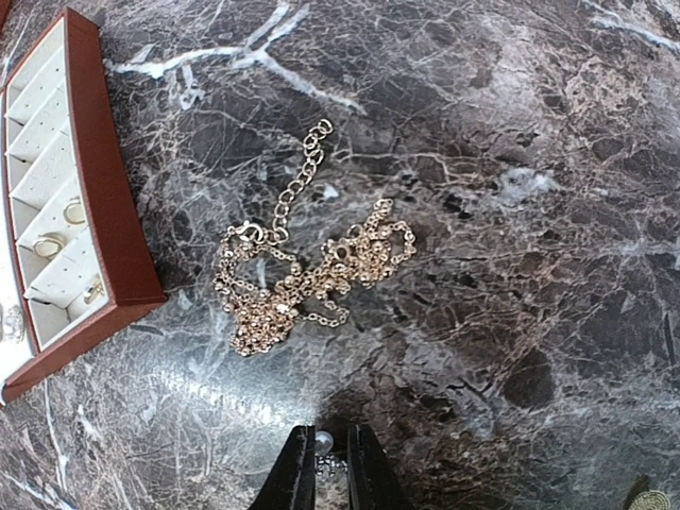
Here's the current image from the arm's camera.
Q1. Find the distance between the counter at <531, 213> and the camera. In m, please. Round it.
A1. 0.09 meters

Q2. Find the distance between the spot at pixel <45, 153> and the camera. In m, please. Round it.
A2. 0.11 meters

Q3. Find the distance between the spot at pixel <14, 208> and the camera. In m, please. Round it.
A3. 0.12 meters

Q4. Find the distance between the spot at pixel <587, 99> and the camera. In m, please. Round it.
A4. 0.08 meters

